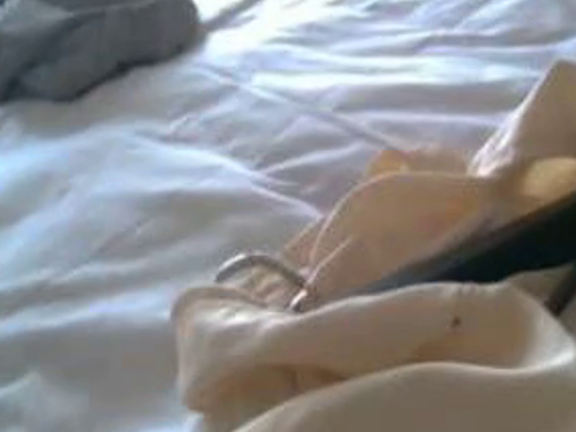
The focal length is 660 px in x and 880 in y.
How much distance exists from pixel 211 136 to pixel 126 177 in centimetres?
9.7

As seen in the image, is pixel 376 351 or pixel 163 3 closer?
pixel 376 351

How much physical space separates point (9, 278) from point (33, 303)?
5.1 centimetres

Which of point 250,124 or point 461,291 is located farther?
point 250,124

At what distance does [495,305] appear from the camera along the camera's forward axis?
340mm

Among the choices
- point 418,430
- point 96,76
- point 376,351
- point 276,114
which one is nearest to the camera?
point 418,430

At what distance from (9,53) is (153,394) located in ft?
2.405

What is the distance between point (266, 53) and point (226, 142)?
0.197 meters

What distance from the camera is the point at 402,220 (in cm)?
46.1

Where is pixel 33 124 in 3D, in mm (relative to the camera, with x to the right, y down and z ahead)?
(-331, -88, 910)

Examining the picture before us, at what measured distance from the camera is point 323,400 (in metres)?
0.308

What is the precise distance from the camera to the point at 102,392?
1.449 feet

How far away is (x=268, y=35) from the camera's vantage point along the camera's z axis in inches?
36.28

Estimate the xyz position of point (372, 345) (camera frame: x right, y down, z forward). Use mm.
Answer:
(44, 51, 343)

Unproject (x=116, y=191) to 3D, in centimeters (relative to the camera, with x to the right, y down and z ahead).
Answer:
(-15.9, -1.6, 64.2)

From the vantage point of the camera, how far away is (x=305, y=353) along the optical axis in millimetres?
349

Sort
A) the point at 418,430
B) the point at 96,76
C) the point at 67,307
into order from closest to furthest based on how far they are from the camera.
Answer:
the point at 418,430, the point at 67,307, the point at 96,76

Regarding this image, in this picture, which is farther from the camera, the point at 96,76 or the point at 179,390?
the point at 96,76

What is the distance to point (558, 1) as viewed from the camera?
756 millimetres

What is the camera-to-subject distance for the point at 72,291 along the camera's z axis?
1.758ft

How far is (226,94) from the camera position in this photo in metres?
0.779

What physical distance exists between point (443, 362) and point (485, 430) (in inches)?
2.03

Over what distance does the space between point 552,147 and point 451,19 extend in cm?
39.2
